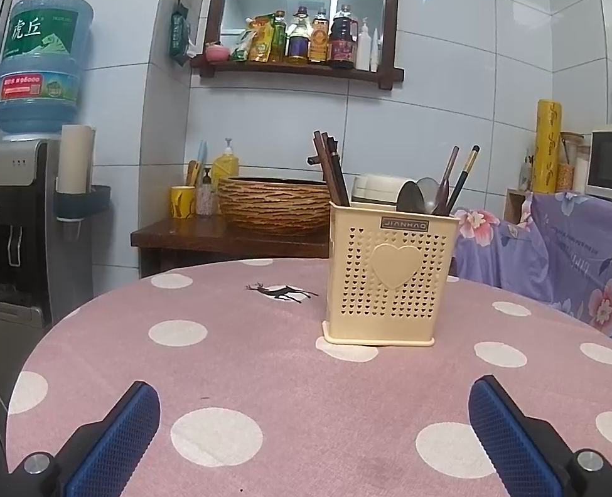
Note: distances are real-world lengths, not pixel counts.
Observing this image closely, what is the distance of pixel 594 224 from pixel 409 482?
1029 mm

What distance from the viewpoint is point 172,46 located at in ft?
3.411

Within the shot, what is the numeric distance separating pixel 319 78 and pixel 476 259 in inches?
34.24

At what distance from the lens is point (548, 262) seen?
1023mm

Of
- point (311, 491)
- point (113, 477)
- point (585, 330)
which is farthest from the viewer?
point (585, 330)

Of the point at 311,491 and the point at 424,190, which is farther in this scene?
the point at 424,190

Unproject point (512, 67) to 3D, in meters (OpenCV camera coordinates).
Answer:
(0.854, -0.774, 1.319)

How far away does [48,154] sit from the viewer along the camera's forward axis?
2.469 ft

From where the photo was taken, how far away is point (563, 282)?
969 mm

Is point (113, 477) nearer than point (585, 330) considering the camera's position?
Yes

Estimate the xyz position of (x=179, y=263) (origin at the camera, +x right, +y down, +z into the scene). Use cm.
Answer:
(-35.2, 3.8, 103.8)

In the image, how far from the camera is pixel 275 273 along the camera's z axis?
688mm

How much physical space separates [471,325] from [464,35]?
132.2 centimetres

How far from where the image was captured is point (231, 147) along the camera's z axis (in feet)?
4.468

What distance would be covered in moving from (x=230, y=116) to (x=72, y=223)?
74.3cm

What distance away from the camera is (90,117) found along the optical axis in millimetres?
971

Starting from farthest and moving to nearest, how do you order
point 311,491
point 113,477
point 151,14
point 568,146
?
point 568,146 → point 151,14 → point 311,491 → point 113,477

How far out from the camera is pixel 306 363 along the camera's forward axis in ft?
1.244

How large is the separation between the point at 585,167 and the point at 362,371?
3.928 feet

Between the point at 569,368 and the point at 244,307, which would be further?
the point at 244,307

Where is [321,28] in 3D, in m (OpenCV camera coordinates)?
(0.052, -0.791, 1.222)

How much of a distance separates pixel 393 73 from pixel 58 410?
1.395 meters

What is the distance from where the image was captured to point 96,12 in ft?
2.945
